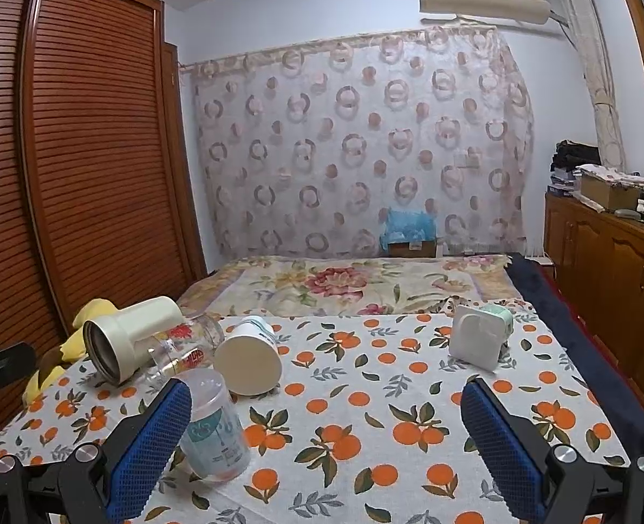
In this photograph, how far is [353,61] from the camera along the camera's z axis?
1.934 meters

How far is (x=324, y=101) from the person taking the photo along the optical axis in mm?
2059

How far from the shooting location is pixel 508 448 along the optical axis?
67 millimetres

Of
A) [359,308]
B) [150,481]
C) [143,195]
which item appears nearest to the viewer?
[150,481]

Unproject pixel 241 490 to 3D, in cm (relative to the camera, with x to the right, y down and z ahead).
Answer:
(-6.4, 17.8, 21.2)

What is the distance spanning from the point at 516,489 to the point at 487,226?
7.449 feet

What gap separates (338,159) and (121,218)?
147.9 centimetres

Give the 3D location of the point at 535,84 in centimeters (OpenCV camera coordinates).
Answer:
(143.5, -124.5, 168.7)

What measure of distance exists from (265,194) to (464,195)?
137.3cm

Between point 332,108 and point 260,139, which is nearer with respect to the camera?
point 332,108

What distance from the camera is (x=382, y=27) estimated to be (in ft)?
5.970

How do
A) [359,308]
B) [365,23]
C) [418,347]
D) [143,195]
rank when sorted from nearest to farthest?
[418,347] → [359,308] → [143,195] → [365,23]

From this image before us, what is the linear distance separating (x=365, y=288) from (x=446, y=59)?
1.660 m

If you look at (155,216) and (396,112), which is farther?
(396,112)

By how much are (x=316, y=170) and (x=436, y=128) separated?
2.809ft

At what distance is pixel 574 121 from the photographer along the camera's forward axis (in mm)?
1681

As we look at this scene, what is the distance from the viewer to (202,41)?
2.058 metres

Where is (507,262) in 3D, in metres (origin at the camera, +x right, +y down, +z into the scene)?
(0.843, -0.012, 1.351)

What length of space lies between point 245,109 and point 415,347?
224.0 centimetres

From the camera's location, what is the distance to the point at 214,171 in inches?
92.03

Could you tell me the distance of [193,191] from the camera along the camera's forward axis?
232.9 centimetres

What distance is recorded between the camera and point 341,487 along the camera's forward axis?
0.209 metres

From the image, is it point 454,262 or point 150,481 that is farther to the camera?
point 454,262
